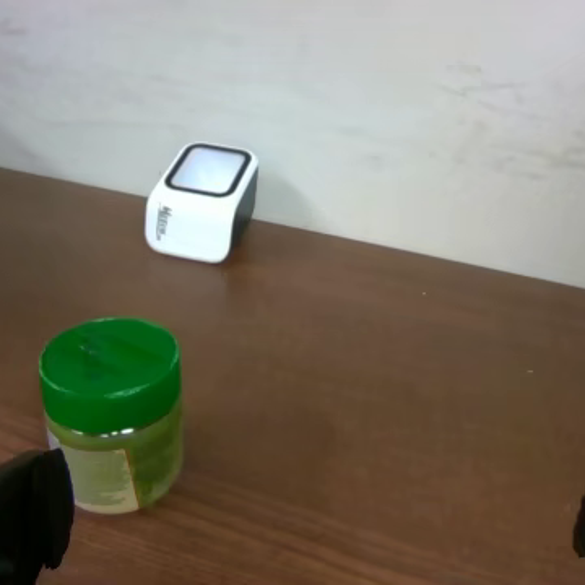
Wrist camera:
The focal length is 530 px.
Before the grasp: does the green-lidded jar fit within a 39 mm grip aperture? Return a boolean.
False
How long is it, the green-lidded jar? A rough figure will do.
100 mm
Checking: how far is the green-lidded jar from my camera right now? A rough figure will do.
255 mm
